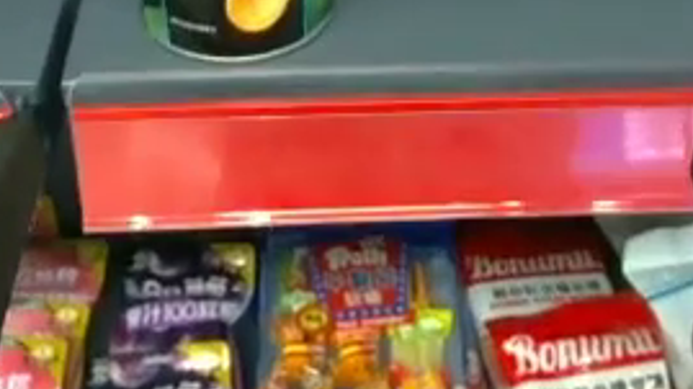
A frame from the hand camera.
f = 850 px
ok so pixel (x=452, y=243) and pixel (x=550, y=132), which one is further away from the camera in this shot

pixel (x=452, y=243)

i need the depth for the red lip at pixel (x=519, y=145)
Report lengths in cm. No need to be exact. Just the number.

26

Of the two, pixel (x=292, y=32) and pixel (x=614, y=284), which is closest to the camera?

pixel (x=292, y=32)

Using depth, how far is the red lip at pixel (x=519, y=145) from pixel (x=68, y=130)? Report lengths in cm. No need to be exact. Just the number.

14

Report the point-to-point distance between pixel (x=292, y=32) and pixel (x=614, y=284). Report lengths in cm. No need to be exact. Just the number.

47

Is pixel (x=68, y=130) set back farther from the camera than pixel (x=660, y=300)? Reply YES or NO.

NO

Tell me how far it is between pixel (x=369, y=367) and pixel (x=550, y=132). Report lengths in cm. No need to be exact. Just the number.

38

